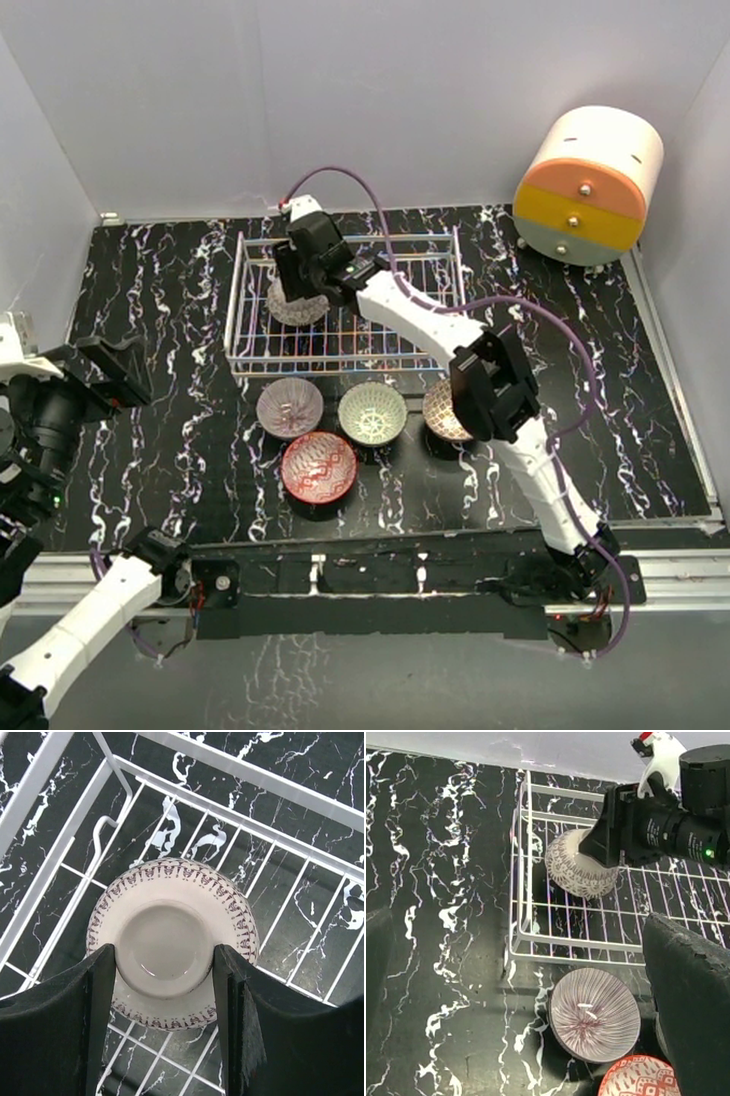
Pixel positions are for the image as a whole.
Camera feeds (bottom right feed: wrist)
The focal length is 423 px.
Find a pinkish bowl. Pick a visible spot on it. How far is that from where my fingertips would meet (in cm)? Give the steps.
Where the fingertips would meet: pixel (516, 920), depth ≈ 14.9 cm
Pinkish bowl: pixel (593, 1013), depth ≈ 53.8 cm
Forward = object depth − fingertip depth = 53.8 − 14.9 = 38.9 cm
Right of the fingertips ≈ 9.4 cm
Down from the fingertips ≈ 16.9 cm
Total distance = √(forward² + right² + down²) = √(38.9² + 9.4² + 16.9²) = 43.4 cm
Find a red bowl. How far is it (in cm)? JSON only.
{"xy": [643, 1095], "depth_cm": 48.9}
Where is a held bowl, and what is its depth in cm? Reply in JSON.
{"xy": [578, 869], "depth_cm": 58.9}
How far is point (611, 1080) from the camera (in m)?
0.477
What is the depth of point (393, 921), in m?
0.575
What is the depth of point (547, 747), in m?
0.818
